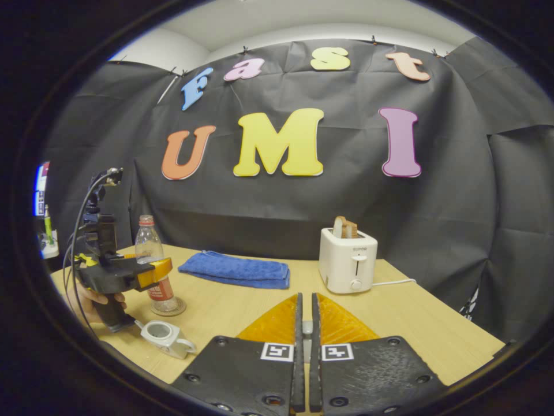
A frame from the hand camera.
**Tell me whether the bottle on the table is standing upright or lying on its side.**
The bottle is standing upright.

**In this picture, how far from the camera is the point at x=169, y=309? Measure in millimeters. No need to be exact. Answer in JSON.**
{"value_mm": 284}

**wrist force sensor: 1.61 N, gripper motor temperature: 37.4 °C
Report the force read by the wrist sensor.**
The wrist force sensor reads 1.61 N.

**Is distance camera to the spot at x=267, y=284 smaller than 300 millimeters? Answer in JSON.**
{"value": false}

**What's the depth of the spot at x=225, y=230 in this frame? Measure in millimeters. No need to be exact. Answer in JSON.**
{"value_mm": 711}

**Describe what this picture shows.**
A fisheye view over a gripper's orange-and-black fingers shows a wooden table with a white toaster holding bread, a folded blue towel, a clear bottle, a light-coloured cup and a second gripper-like device held at the left, in front of a black backdrop with colourful letters spelling "Fast UMI".

